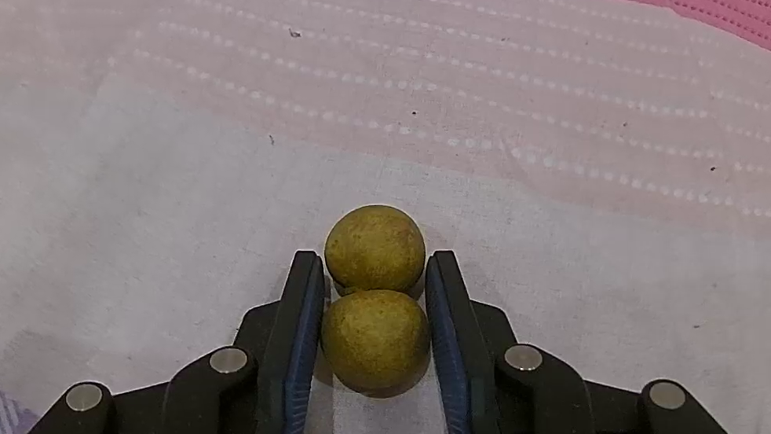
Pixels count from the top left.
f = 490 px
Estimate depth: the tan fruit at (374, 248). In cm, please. Roughly 10.8 cm.
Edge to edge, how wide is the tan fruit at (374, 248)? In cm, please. Roughly 2.3 cm.
